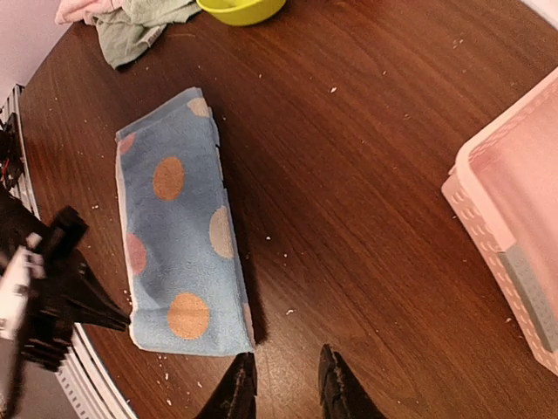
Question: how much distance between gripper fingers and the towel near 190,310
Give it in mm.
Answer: 188mm in a straight line.

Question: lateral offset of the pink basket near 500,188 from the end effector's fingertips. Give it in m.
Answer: Roughly 0.186m right.

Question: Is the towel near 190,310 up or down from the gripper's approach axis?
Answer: Move the gripper down.

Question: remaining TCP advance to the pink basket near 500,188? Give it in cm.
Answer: Close to 13.5cm.

